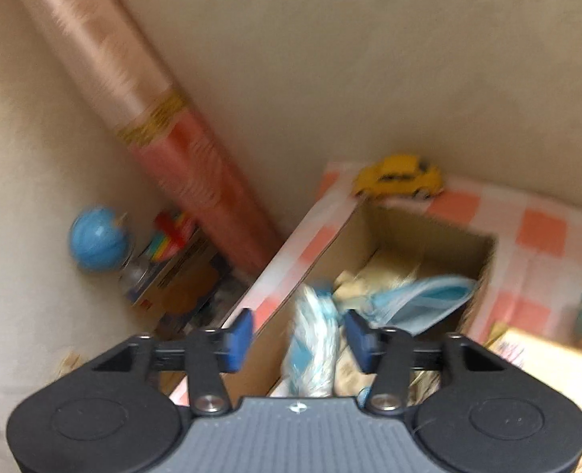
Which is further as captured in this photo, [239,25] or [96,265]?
[96,265]

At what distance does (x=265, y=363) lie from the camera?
0.229 m

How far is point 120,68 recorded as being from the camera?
467mm

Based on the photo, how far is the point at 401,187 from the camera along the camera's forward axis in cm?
32.7

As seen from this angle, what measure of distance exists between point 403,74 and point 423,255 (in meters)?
0.194

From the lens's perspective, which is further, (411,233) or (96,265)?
(96,265)

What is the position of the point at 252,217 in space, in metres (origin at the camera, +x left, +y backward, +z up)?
(0.105, -0.807, 0.052)

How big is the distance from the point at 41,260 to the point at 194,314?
576 millimetres

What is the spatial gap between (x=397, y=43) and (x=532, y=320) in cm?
29.1

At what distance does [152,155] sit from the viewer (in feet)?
1.964

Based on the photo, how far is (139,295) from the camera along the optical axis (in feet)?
2.621

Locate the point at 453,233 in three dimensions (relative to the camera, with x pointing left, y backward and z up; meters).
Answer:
(-0.128, -0.210, 0.003)

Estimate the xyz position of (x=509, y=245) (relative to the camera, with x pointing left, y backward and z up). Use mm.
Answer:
(-211, -233, -8)

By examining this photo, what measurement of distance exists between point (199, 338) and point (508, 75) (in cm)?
30.9

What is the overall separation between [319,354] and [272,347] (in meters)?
0.046

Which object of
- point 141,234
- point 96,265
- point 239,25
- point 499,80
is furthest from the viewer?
point 141,234

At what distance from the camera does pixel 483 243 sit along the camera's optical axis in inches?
7.57

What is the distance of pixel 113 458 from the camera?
0.036 metres

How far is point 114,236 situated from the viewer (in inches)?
29.38

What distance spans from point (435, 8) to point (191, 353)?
0.309 metres

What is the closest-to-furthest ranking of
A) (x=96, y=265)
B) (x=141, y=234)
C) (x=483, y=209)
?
(x=483, y=209) → (x=96, y=265) → (x=141, y=234)

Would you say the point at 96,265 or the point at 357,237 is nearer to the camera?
the point at 357,237

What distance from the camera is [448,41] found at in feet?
0.678
